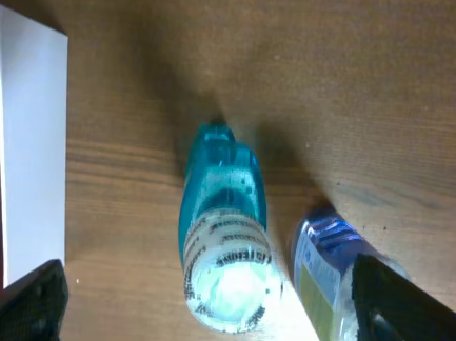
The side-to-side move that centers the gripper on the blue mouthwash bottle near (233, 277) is 1.1 cm to the right.
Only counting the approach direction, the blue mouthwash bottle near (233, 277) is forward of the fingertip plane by 0.6 cm.
